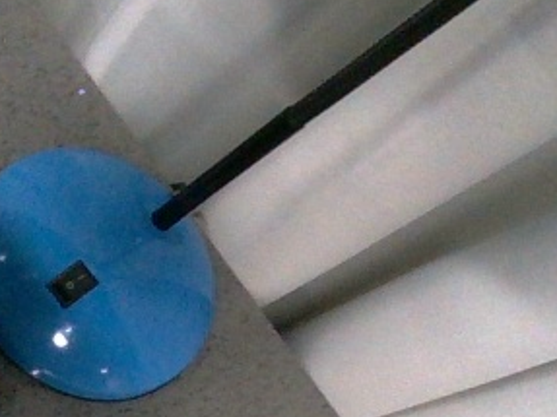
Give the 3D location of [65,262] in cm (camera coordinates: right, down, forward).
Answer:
(-10.5, 2.7, 37.4)

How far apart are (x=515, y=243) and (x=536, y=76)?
90mm

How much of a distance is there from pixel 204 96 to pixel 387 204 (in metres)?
0.147

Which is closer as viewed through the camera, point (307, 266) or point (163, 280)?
point (163, 280)

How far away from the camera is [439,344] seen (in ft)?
1.324

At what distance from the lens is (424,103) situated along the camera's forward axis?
1.128 ft

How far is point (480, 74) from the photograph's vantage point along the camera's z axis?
0.326 metres

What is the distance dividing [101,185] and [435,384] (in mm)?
209

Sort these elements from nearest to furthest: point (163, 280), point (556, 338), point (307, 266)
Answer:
1. point (556, 338)
2. point (163, 280)
3. point (307, 266)

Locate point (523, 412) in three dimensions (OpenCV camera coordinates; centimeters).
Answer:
(12.2, 10.3, 38.9)

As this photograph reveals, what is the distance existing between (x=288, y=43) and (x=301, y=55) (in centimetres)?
1.2

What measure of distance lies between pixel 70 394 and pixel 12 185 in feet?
0.364

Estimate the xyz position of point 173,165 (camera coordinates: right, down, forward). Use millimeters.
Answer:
(-67, -27, 495)

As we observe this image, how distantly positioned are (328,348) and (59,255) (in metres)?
0.177

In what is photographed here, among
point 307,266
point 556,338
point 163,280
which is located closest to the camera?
point 556,338

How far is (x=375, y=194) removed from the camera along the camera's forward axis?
15.29 inches

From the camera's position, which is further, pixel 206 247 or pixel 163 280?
pixel 206 247

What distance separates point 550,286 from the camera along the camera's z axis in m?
0.354

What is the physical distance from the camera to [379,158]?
37.1 centimetres

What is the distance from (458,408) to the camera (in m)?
0.416

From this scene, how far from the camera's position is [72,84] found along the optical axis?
0.461 m

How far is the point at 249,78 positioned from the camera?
46.5 cm
